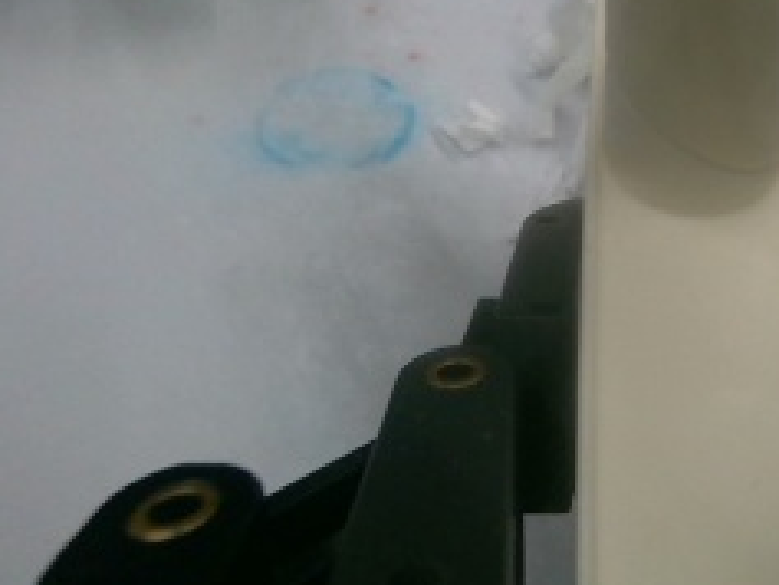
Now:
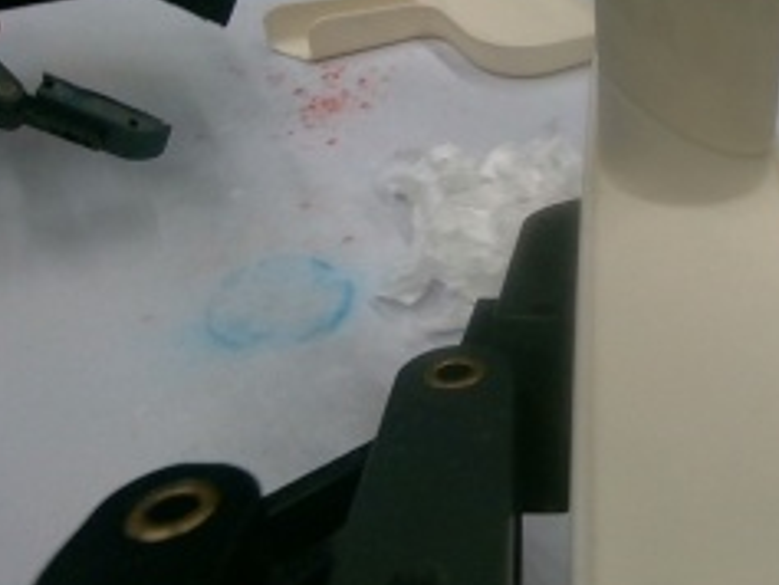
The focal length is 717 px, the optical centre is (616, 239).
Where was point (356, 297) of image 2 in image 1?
[418, 124]
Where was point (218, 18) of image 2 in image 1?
out of view
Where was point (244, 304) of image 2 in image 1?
[298, 116]
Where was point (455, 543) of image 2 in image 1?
on the gripper
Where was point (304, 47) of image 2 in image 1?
out of view
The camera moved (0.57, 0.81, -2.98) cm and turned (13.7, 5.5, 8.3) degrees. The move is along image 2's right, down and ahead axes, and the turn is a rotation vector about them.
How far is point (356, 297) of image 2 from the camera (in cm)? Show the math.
Match in image 1: (418, 124)
Lens distortion: small
Without the rotation = (418, 124) rotated by (-13.7, -5.5, -8.3) degrees = (340, 331)
Disparity in y = 331 − 297 = 34 px
Pixels from centre = 331 − 239 = 92 px
Depth = (focal length × move down − pixels from centre × move ahead) / disparity = (717 × 0.81 − 92 × (-2.98)) / 34 = (580.77 − (-274.16)) / 34 = 854.93 / 34 = 25.1 cm
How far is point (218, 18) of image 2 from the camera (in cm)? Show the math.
Match in image 1: out of view, so can't triangulate
Estimated depth ≈ 30.6 cm
